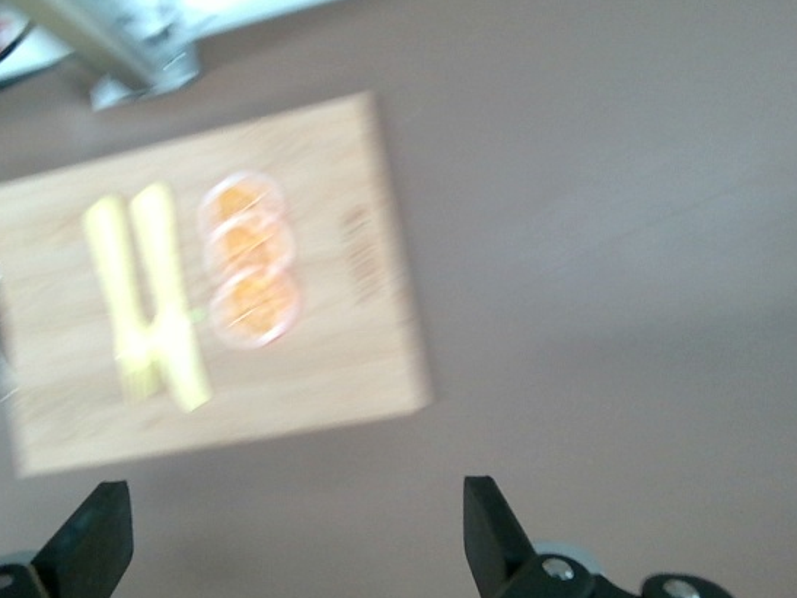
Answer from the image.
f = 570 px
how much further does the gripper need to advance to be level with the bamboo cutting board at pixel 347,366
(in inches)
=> 10.4
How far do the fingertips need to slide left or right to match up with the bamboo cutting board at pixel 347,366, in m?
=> 0.022 to the right
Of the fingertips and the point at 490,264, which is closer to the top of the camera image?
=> the point at 490,264
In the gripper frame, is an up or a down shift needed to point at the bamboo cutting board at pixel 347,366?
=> down
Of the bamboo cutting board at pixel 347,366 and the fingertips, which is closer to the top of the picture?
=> the bamboo cutting board at pixel 347,366
